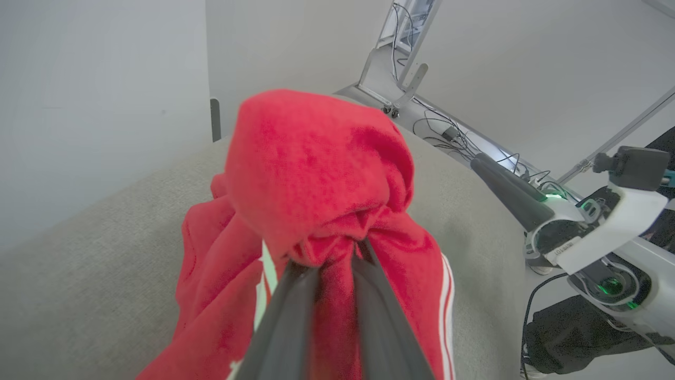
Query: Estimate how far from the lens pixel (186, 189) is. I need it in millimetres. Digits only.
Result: 317
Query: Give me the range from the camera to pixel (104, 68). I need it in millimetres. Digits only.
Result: 321
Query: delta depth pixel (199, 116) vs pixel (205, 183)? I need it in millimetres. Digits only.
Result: 159
